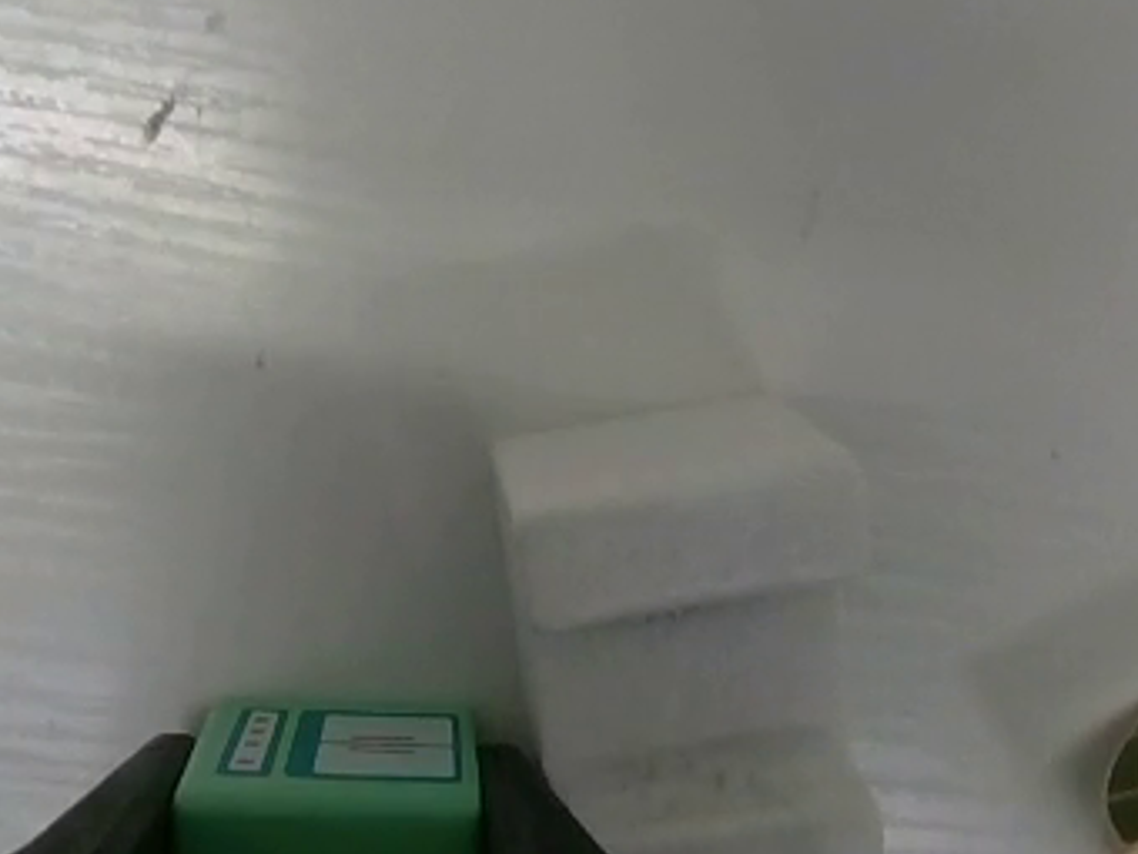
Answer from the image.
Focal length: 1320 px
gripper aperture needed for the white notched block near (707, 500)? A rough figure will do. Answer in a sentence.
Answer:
The estimated width of the white notched block near (707, 500) is 0.03 m.
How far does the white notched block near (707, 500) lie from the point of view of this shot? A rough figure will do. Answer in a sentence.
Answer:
The camera depth at the white notched block near (707, 500) is 0.12 m.
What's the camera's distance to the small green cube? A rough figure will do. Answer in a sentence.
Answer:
The small green cube appears at a camera distance of 0.13 m.
